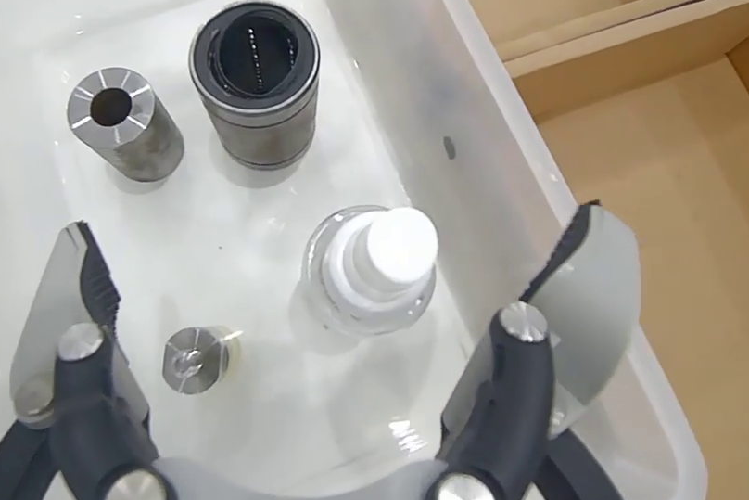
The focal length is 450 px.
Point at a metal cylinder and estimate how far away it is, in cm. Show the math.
Pixel: (255, 57)
Opposite edges: (193, 81), (317, 89)
Span in the image = √((317 − 193)² + (89 − 81)²) = 124 px
Physical span ≈ 4.9 cm
Distance from the camera = focal length × physical span / span in the image = 450 × 4.9 / 124 = 17.8 cm
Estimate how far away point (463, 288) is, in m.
0.22
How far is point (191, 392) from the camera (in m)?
0.17
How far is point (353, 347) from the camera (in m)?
0.22
